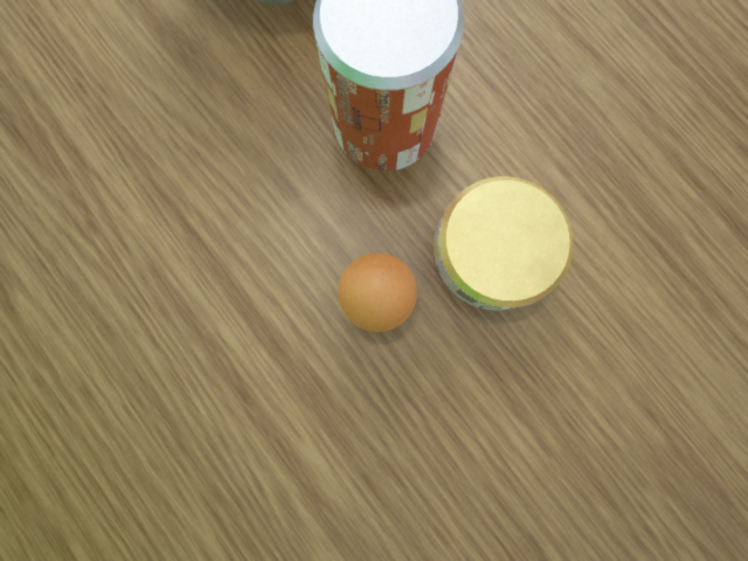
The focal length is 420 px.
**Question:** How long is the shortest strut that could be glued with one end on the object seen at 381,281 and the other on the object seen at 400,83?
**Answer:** 0.064 meters.

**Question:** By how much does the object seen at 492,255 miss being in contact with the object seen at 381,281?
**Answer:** 0.020 meters.

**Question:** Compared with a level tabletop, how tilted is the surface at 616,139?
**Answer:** 0°.

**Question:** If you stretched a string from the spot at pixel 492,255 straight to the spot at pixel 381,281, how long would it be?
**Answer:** 0.073 meters.

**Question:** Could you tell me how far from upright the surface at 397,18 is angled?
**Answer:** 90°.

